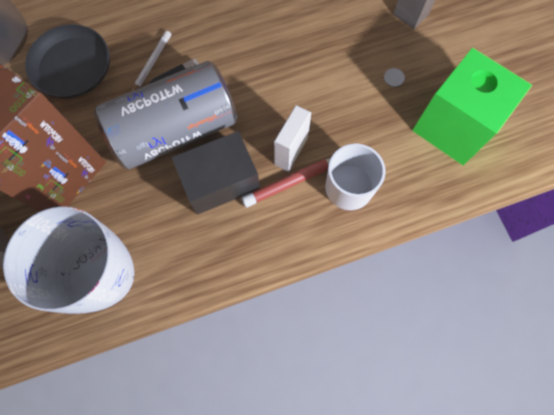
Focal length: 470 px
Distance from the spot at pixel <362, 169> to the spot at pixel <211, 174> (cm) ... 15 centimeters
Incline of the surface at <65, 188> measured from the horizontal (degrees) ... 90°
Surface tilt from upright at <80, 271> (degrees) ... 90°
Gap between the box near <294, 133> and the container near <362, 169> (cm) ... 4 centimeters
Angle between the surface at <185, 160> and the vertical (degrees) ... 90°
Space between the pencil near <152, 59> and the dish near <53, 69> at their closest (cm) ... 3 centimeters
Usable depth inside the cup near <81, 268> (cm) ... 9 centimeters
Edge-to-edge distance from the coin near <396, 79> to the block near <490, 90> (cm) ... 4 centimeters
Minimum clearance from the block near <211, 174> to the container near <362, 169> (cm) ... 6 centimeters
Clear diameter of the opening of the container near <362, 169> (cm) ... 5 centimeters
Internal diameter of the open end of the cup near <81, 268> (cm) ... 8 centimeters
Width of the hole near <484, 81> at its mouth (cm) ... 2 centimeters
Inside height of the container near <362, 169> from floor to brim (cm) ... 5 centimeters
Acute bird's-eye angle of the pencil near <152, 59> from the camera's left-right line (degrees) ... 66°
